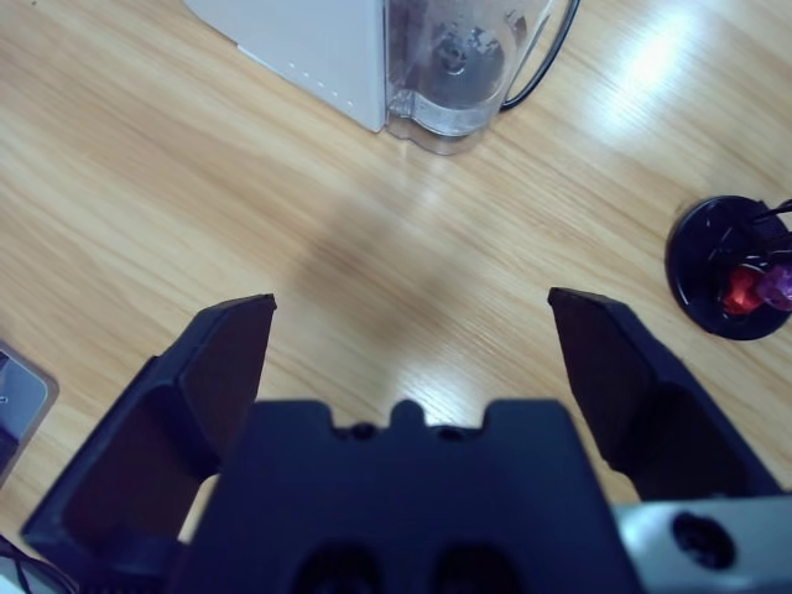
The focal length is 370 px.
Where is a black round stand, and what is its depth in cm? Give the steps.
Location: (719, 229)
Edges: (726, 197), (728, 338)
Size in pixels = √((728 − 726)² + (338 − 197)²) = 141 px
Physical size ≈ 10.7 cm
Distance = focal length × physical size / size in pixels = 370 × 10.7 / 141 = 28.1 cm
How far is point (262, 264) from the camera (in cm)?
25.9
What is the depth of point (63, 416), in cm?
24.3
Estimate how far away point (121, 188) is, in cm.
25.7
